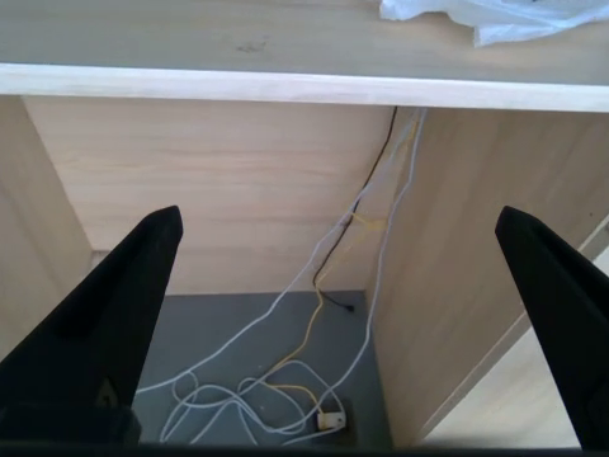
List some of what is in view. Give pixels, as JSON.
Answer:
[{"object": "bag", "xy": [503, 15]}]

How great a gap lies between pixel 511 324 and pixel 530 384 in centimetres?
17.4

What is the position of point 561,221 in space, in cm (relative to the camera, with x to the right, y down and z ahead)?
(28.3, -0.8, 45.2)

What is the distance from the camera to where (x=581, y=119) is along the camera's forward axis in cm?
42.3

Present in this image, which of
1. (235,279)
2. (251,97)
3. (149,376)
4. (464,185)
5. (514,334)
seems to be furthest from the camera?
(235,279)

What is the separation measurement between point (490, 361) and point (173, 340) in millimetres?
822

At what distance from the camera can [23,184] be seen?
0.75 metres

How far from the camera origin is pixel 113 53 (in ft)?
0.79

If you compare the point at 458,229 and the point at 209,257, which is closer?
the point at 458,229

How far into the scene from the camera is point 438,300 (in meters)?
0.76

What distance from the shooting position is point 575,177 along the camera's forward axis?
0.43 metres

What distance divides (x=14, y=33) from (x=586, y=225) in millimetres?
501

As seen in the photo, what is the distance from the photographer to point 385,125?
33.34 inches

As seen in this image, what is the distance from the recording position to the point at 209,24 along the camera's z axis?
275 mm

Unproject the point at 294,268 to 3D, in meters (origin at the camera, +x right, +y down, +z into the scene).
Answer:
(-0.028, 0.114, 1.176)

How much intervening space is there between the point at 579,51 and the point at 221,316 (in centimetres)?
104.4

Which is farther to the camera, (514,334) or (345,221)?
(345,221)

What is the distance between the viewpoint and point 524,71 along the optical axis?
0.26 metres
